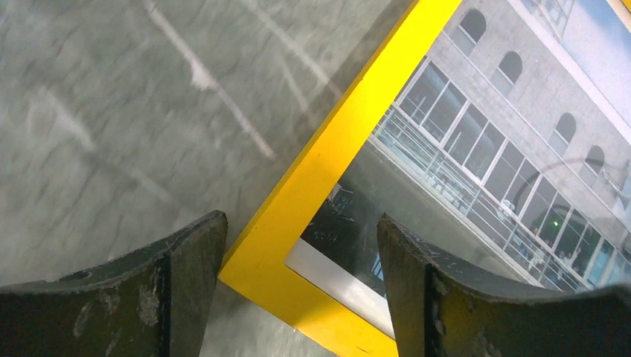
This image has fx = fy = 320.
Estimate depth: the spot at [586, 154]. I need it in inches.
8.9 inches
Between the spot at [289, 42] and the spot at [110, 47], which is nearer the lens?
the spot at [110, 47]
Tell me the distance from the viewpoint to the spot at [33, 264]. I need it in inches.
5.1 inches
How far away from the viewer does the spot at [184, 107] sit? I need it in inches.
5.9 inches
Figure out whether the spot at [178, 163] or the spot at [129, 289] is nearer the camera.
the spot at [129, 289]
